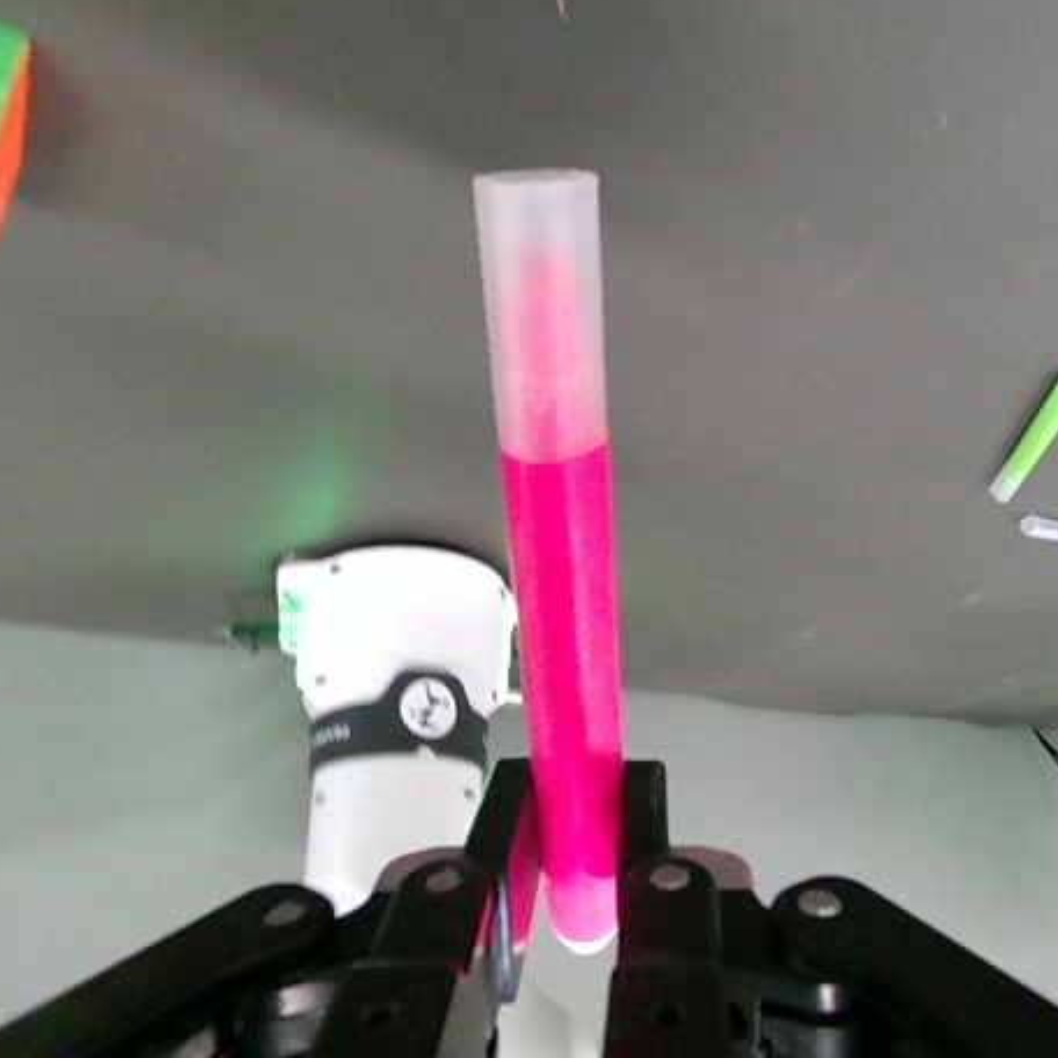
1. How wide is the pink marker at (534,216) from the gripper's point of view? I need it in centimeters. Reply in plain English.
The real-world width of the pink marker at (534,216) is close to 1.4 cm.
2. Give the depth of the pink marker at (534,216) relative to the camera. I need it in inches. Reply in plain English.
Seen from the camera, the pink marker at (534,216) lies at a depth of 4.2 in.
